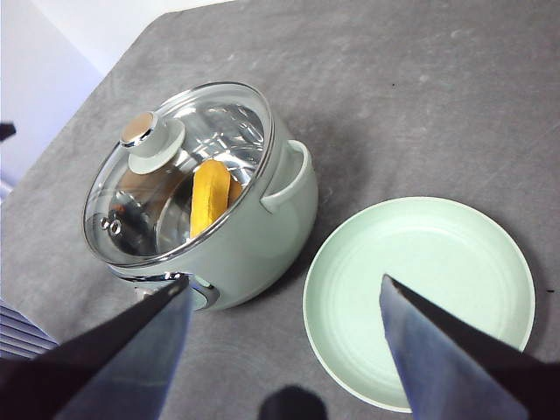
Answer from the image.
Operator: Say whether the lid at 136,212 is less than 0.9 m from the pincer tips.
Robot: yes
Operator: Measure the gap from the fingertips to the plate at 438,245. Roughly is fine.
Robot: 0.29 m
